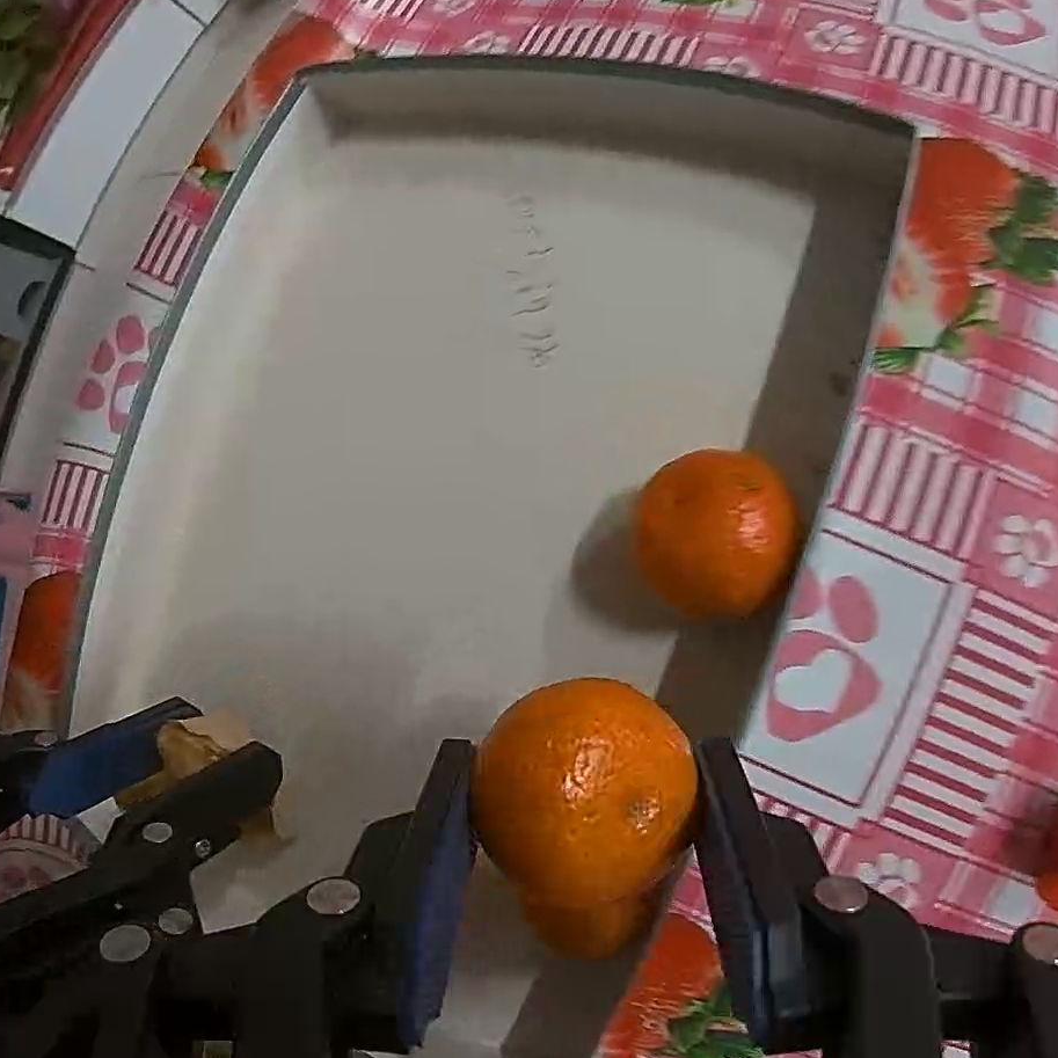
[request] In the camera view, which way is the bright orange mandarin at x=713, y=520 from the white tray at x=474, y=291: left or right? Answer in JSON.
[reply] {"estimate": "right"}
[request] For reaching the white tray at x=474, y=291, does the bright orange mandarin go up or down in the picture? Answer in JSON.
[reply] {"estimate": "up"}
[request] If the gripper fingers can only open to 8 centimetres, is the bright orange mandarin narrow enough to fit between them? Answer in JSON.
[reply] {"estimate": true}
